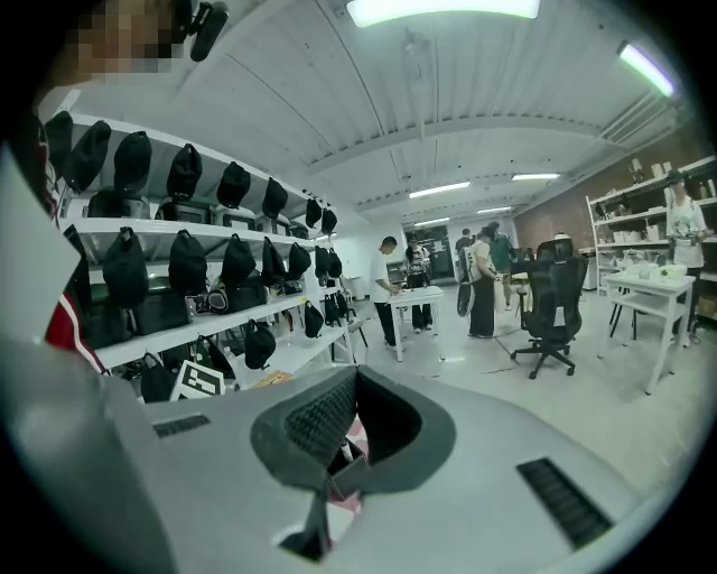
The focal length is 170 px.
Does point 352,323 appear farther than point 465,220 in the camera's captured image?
No

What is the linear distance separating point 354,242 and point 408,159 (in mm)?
2358

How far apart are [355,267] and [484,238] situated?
306.4 cm

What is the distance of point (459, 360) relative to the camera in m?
1.595

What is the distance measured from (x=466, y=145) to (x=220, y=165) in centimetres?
317.6

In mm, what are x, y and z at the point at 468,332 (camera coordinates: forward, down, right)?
(2182, 705, 1624)

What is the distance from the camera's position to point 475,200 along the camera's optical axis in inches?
141.93

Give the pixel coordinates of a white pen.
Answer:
(345, 451)

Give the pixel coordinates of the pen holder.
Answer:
[350,479]

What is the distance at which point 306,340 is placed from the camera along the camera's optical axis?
4.657ft

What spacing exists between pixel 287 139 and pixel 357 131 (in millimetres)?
880

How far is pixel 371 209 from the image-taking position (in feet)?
13.033

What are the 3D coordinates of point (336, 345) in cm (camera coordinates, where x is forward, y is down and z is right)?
(211.5, 79.8, -28.2)

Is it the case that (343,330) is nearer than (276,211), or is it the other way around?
(276,211)

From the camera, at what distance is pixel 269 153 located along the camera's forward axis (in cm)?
170.2

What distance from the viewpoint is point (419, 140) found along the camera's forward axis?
5.556ft

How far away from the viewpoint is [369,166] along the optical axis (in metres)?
2.502

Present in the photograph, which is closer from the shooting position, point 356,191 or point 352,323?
point 352,323

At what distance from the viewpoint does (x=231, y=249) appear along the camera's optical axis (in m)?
0.637
